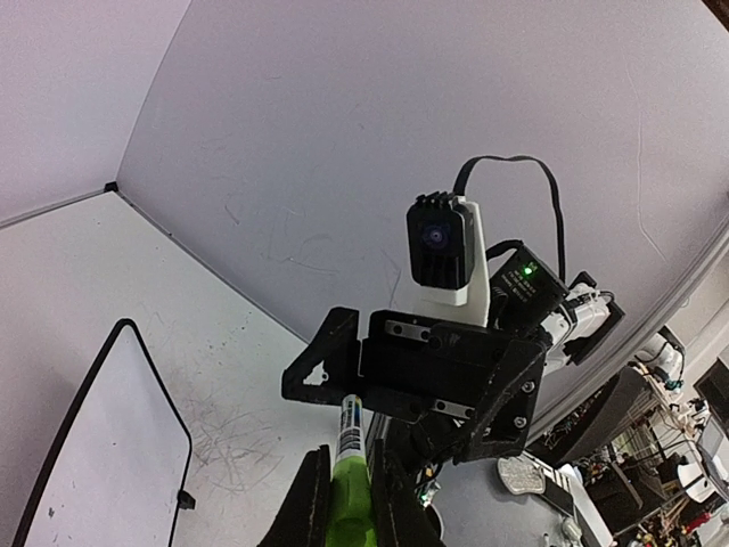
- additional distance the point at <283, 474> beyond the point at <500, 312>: 0.198m
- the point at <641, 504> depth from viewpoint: 1.032m
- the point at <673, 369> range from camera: 1.446m
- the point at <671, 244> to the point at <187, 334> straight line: 0.836m
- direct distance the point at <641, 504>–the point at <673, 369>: 0.754m
